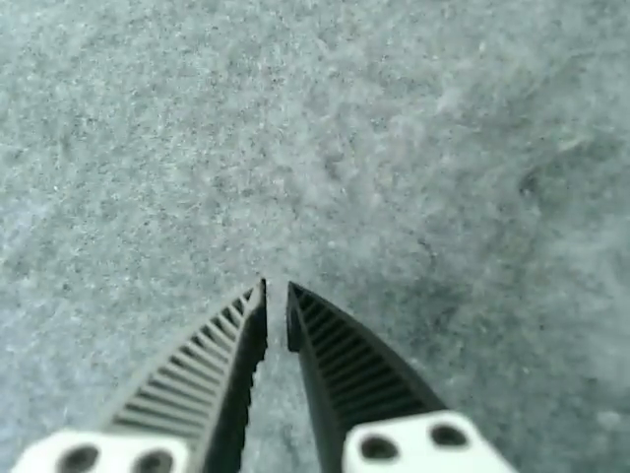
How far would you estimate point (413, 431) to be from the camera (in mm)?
76

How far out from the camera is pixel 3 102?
19.2 cm

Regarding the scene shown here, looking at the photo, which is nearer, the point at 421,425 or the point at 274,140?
the point at 421,425

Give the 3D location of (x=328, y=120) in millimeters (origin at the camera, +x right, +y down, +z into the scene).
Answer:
(5, -45, 167)

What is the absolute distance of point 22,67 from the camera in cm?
19.4

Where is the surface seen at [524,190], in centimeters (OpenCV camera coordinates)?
(7.2, -1.7, 15.2)

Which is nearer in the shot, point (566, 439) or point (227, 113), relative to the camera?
point (566, 439)

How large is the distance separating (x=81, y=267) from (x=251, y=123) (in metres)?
0.085

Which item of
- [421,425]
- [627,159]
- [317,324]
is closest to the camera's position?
[421,425]

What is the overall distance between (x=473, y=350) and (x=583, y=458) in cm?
4.4

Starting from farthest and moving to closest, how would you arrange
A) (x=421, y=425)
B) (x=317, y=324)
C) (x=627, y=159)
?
(x=627, y=159), (x=317, y=324), (x=421, y=425)

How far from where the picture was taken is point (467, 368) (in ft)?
0.470

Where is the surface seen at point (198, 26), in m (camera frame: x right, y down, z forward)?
(-0.048, -0.090, 0.186)

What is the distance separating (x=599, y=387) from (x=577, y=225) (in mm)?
51

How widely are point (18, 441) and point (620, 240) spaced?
0.222m

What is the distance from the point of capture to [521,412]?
13.8cm

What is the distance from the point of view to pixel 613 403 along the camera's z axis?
0.445ft

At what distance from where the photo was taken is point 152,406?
88 mm

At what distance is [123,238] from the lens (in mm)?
170

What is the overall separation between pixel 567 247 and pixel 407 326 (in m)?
0.058

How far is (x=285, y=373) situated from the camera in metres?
0.151

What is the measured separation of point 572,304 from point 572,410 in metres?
0.033
